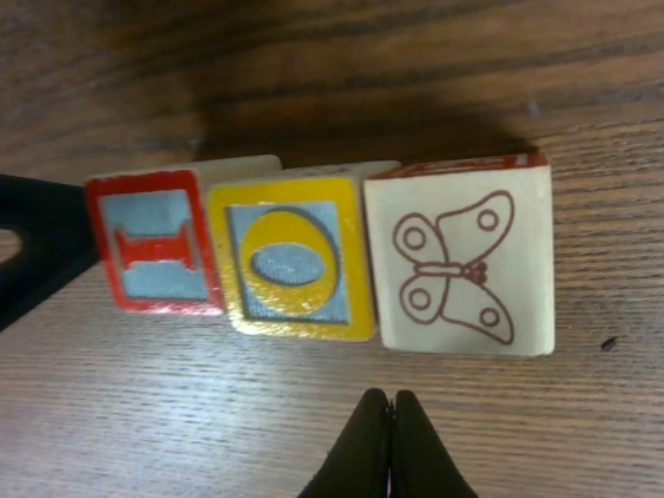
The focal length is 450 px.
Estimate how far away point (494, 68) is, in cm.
9.1
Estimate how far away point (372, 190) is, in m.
0.074
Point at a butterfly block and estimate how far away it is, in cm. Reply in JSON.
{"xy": [459, 212], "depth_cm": 7.1}
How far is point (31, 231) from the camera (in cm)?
8.9
